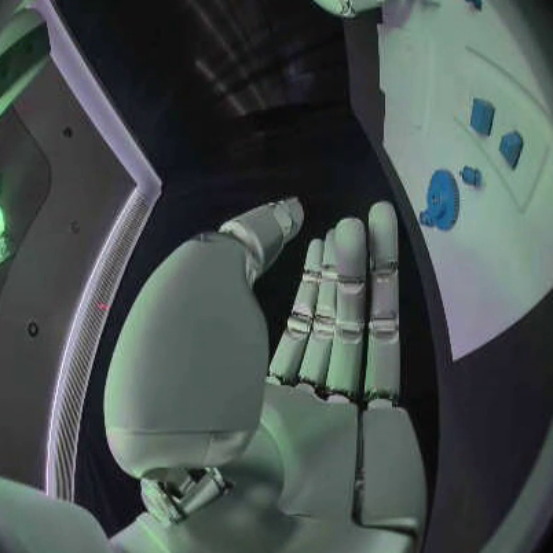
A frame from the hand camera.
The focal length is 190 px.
<question>Estimate the camera's range to the surface at (141,153). In cm, please.</question>
<answer>133.1</answer>
<question>If I'm looking through this camera, how far away is the surface at (120,193)? In cm, please.</question>
<answer>114.6</answer>
<question>Distance between the surface at (114,156) and the surface at (103,231) please
In cm, please.</question>
<answer>57.1</answer>
<question>hey which is further back, the surface at (392,94) or the surface at (103,231)</question>
<answer>surface at (103,231)</answer>
<question>How far off is the surface at (101,197) from whoever took this picture? In cm, please.</question>
<answer>99.8</answer>
<question>How far is the surface at (141,153) to the surface at (118,121)? In cm, please.</question>
<answer>35.2</answer>
